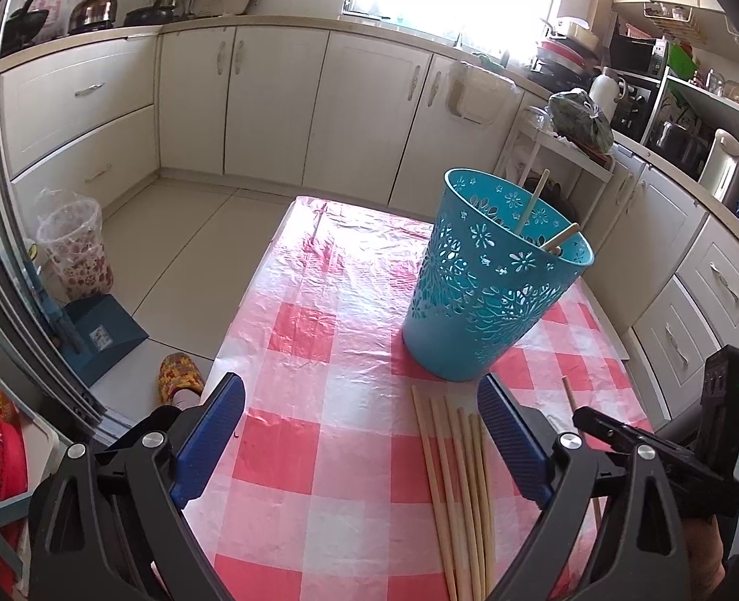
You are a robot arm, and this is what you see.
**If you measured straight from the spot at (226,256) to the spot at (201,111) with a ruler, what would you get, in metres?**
Close to 0.670 metres.

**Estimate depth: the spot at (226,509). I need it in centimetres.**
It's about 14.8 centimetres away.

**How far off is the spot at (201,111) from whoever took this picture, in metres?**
Maybe 0.955 metres.

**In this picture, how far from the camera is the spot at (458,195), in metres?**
It's 0.184 metres away.

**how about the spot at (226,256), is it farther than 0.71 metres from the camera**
yep

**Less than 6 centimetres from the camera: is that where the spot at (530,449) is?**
nope

